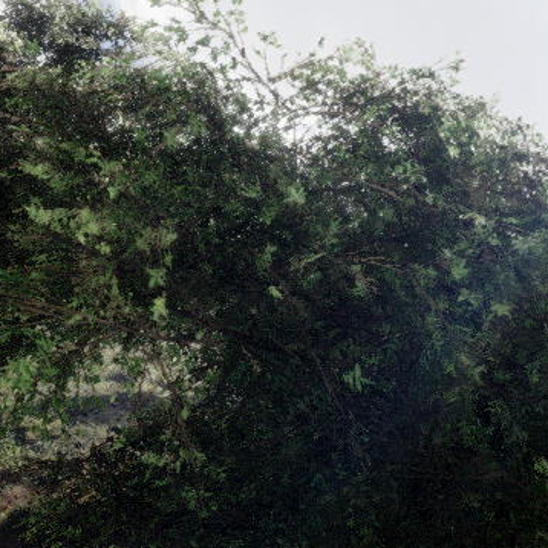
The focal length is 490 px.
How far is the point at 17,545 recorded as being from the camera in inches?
354

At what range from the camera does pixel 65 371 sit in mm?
1734

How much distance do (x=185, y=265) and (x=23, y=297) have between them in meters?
0.54

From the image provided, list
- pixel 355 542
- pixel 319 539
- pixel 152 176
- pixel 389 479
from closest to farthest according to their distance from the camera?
pixel 152 176
pixel 389 479
pixel 319 539
pixel 355 542

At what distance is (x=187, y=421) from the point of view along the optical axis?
5.57 metres

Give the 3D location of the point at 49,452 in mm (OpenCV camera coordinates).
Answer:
(-4842, 3964, 11769)

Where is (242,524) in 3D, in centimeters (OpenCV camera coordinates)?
(-18, 169, 338)

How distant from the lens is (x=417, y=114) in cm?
428

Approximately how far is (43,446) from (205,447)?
7825mm

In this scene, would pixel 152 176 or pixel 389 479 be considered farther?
pixel 389 479

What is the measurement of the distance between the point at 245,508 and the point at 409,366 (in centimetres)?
211

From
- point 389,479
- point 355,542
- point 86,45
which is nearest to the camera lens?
point 389,479

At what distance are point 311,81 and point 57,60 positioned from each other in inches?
348

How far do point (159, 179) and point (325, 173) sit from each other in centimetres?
72

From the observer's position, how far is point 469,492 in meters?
1.98

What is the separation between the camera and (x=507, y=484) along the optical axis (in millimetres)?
2049

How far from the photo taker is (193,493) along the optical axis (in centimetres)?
147

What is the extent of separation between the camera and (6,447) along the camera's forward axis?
39.0 ft

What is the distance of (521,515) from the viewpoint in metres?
1.91

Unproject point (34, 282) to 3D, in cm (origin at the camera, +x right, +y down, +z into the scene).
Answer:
(-96, 3, 219)

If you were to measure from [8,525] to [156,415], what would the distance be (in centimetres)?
492

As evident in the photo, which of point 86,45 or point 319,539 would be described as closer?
point 319,539
